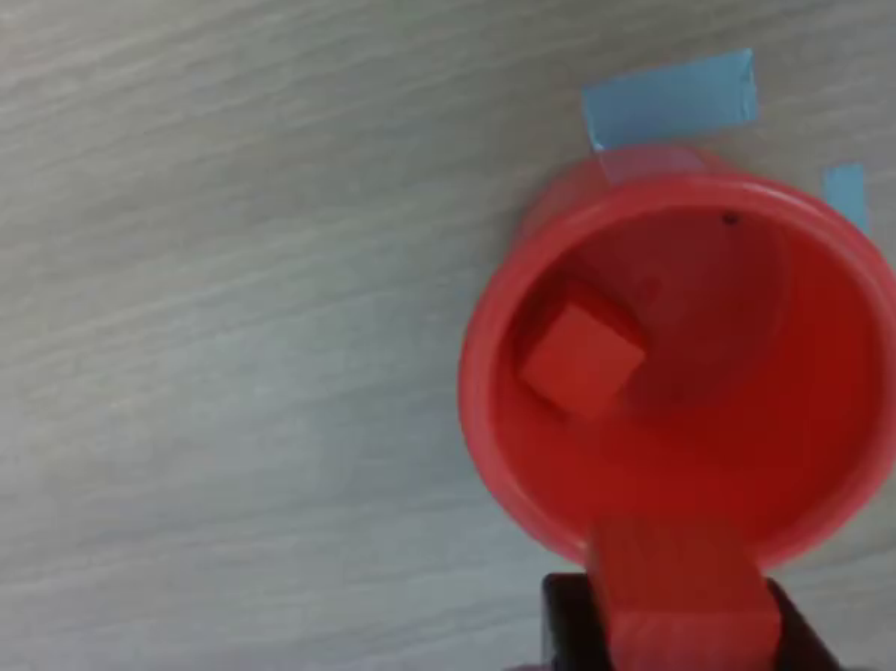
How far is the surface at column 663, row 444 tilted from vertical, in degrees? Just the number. 0
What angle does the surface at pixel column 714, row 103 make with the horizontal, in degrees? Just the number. 0
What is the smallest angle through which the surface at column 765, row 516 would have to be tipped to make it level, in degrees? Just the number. 87
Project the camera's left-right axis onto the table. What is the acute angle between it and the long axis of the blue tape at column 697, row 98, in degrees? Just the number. 13
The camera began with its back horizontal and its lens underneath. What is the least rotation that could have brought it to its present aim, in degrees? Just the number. 24
